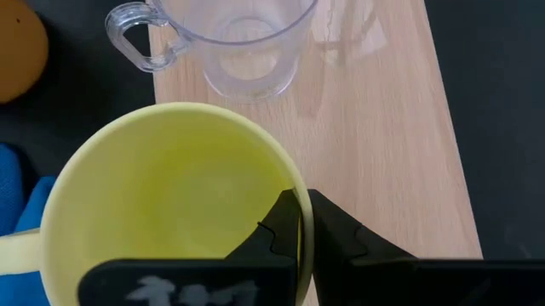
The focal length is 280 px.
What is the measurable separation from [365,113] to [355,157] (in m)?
0.029

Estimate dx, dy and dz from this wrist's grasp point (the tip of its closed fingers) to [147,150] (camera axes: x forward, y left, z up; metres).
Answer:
(0.001, 0.061, 0.020)

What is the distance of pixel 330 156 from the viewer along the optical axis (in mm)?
176

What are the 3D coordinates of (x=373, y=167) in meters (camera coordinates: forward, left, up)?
(0.177, -0.064, -0.009)

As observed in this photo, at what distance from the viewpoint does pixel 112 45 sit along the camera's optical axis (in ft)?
0.707

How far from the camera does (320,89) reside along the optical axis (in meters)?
0.178

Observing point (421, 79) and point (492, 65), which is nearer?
point (421, 79)

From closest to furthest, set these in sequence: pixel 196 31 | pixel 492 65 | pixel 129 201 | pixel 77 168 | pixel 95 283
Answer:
pixel 95 283 < pixel 77 168 < pixel 129 201 < pixel 196 31 < pixel 492 65

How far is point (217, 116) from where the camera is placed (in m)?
0.092

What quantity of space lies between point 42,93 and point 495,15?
37.8 centimetres

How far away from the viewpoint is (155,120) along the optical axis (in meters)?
0.096

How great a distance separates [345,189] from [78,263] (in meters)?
0.139

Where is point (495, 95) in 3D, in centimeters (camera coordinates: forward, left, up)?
(23.3, -18.9, 4.9)

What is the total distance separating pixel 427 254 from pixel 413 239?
12 millimetres

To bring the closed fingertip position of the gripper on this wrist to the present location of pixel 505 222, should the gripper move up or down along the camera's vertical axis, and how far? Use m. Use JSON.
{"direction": "down", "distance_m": 0.038}

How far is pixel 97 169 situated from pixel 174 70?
3.69 inches

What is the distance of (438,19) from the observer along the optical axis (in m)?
0.234

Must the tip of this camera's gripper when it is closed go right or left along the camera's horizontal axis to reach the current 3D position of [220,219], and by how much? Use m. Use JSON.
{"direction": "left", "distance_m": 0.037}

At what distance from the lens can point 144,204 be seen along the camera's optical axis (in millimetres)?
125

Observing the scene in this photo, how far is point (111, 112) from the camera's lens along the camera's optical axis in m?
0.213

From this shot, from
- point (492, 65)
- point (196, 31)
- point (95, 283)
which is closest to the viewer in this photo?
point (95, 283)

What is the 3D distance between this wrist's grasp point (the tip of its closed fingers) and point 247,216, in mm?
36

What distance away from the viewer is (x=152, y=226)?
0.129 metres

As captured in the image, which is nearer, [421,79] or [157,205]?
[157,205]

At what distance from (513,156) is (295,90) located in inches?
7.89

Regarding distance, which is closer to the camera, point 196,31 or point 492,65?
point 196,31

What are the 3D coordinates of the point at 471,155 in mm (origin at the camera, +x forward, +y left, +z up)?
(228, -165, -1)
